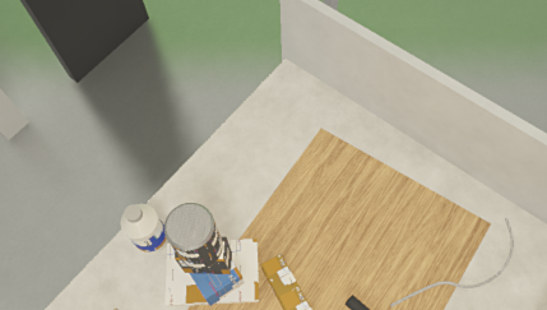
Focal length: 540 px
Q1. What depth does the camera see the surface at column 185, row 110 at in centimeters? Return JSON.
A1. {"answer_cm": 214.7}

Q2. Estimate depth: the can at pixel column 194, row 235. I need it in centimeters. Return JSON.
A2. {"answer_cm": 77.0}

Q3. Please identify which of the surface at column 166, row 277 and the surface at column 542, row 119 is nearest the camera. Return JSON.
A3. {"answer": "surface at column 166, row 277"}

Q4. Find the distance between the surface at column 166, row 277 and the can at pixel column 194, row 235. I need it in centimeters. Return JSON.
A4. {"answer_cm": 28.4}

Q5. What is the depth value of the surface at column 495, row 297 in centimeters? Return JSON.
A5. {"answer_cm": 99.0}

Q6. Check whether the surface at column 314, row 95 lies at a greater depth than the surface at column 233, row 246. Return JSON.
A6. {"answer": true}

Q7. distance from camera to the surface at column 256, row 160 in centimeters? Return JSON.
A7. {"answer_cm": 113.8}

